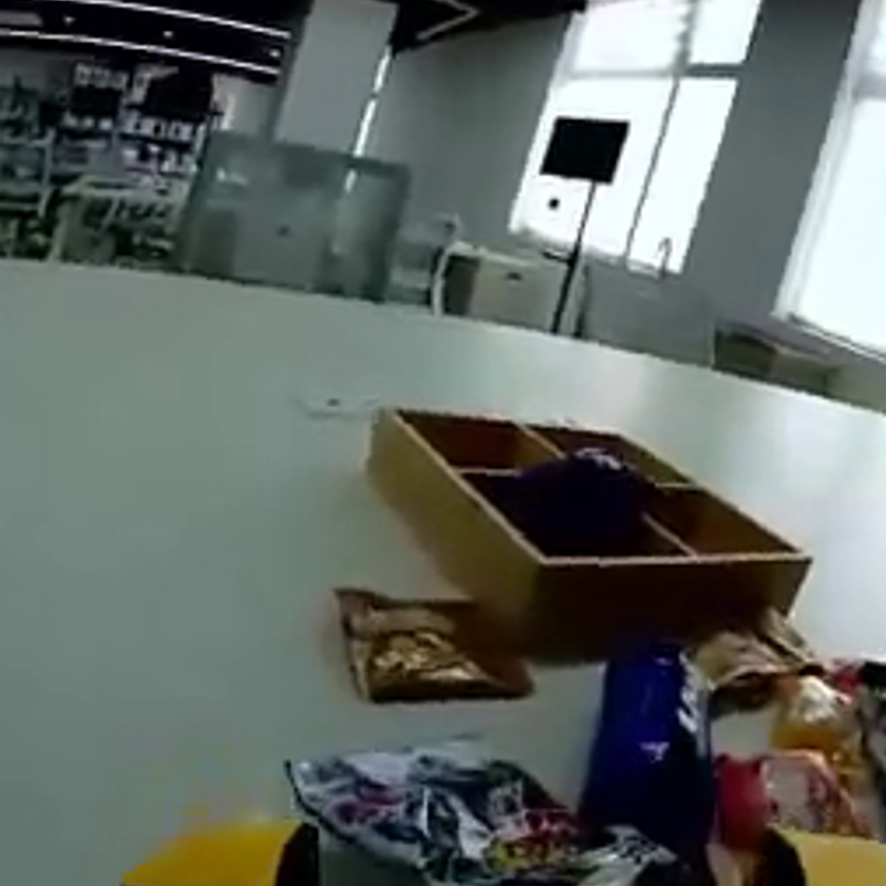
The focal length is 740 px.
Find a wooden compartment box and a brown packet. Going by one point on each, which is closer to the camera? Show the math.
Wooden compartment box: at (709, 569), depth ≈ 37.0 cm
Brown packet: at (411, 653), depth ≈ 28.4 cm
Comparison: 28.4 < 37.0
Closer to the camera: brown packet
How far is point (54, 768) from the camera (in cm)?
17.8
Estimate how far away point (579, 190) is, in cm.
398.8
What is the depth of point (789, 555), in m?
0.415
